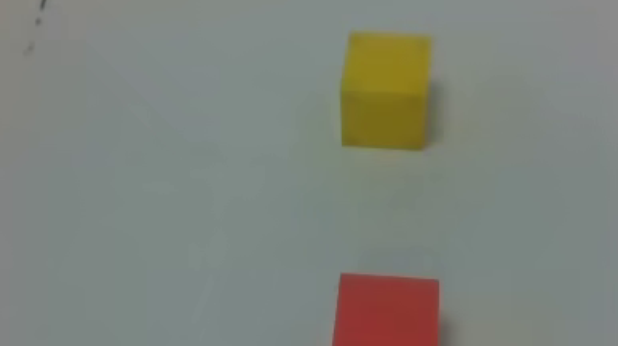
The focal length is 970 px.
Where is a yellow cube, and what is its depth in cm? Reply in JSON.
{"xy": [384, 85], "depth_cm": 45.5}
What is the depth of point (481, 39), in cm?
53.3
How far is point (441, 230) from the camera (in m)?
0.45
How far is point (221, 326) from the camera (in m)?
0.43
